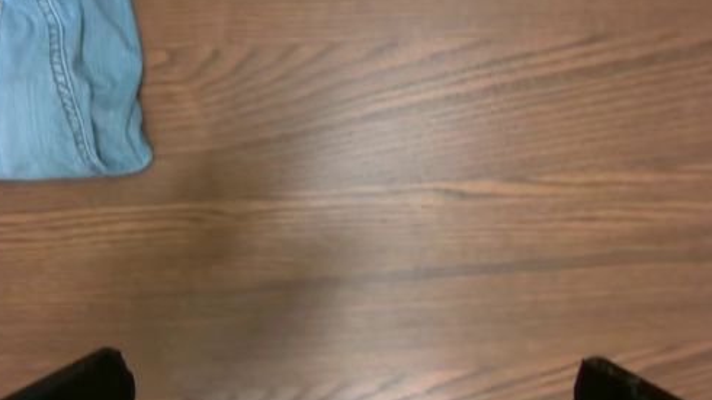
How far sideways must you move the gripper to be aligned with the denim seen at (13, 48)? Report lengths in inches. 10 in left
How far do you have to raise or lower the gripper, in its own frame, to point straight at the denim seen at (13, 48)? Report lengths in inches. 1 in up
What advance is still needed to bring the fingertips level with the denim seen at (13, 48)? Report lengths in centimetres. 28 cm
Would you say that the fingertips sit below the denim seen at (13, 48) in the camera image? yes
